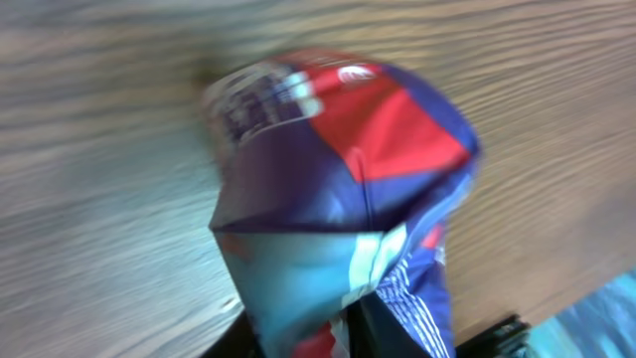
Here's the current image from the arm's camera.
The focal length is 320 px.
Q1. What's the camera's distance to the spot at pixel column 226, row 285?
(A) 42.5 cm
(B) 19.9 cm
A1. B

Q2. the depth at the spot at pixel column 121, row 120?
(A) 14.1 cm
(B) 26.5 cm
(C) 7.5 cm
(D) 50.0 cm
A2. A

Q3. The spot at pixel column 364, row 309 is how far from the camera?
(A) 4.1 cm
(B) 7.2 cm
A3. B

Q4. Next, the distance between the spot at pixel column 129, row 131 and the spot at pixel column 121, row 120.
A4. 0.6 cm

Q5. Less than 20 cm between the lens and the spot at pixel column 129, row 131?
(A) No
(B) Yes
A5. B

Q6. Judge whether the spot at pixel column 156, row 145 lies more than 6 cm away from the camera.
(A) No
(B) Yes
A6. B

